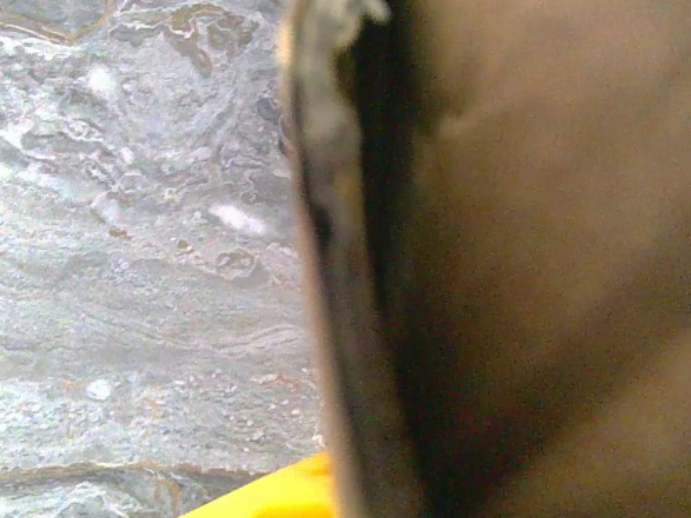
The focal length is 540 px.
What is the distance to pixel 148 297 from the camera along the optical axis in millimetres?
293

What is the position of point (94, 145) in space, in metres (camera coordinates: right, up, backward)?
(-0.138, 0.062, -0.307)

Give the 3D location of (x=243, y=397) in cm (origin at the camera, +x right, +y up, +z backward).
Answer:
(-5.4, -7.3, -28.9)

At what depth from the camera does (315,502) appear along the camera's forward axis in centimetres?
6.9

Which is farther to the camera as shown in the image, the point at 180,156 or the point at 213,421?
the point at 180,156

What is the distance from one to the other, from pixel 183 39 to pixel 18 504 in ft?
0.87

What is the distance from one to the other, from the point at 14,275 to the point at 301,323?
0.15m

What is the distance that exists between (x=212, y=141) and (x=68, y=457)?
0.18 metres

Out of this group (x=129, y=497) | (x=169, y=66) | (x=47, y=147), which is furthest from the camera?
(x=169, y=66)

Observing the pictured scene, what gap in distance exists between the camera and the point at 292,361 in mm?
298

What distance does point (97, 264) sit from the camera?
0.958ft

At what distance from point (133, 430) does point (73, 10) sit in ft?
0.79

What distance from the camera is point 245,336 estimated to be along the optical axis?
29.7cm

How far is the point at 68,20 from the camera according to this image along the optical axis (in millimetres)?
322

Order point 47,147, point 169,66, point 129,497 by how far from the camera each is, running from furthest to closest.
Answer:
point 169,66 → point 47,147 → point 129,497

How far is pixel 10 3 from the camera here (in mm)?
317

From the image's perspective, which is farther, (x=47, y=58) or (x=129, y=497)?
(x=47, y=58)

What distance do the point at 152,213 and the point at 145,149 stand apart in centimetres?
3.8

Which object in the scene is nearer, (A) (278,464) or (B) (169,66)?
(A) (278,464)

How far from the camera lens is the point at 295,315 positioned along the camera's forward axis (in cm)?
30.5

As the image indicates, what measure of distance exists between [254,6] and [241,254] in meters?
0.16

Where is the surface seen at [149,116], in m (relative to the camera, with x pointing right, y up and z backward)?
(-0.111, 0.081, -0.317)

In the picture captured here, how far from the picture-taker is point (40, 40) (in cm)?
31.5
